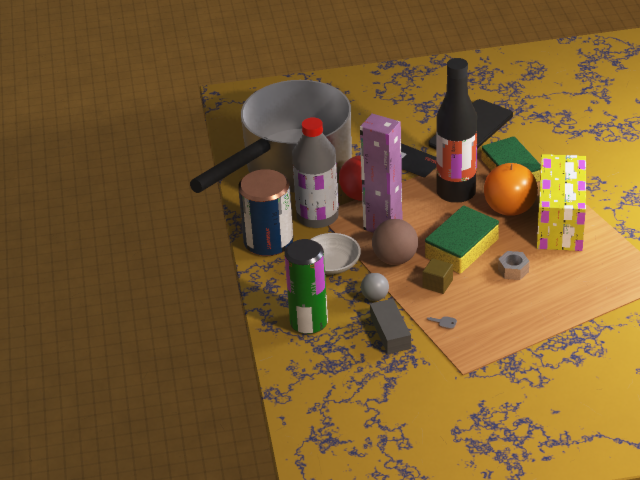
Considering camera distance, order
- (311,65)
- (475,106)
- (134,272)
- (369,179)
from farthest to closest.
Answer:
1. (311,65)
2. (134,272)
3. (475,106)
4. (369,179)

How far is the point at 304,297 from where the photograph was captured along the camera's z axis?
220.2 cm

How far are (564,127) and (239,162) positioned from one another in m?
0.552

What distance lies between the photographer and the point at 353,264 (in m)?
2.327

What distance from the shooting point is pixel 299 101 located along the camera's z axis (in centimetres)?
258.8

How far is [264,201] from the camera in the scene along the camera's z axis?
2.314 metres

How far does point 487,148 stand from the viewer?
8.242 feet

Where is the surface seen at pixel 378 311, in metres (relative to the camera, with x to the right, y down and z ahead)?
(0.081, 0.099, 2.242)

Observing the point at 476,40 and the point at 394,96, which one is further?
the point at 476,40

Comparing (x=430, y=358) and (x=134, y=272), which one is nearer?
(x=430, y=358)

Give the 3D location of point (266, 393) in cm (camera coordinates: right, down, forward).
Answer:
(-7.1, 20.5, 216.5)

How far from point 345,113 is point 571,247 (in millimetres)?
428

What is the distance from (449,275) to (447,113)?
24.4 centimetres

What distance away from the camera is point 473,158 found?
95.23 inches

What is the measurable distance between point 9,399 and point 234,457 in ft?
1.718

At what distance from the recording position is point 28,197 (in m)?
4.008

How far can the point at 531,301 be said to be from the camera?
2.278m
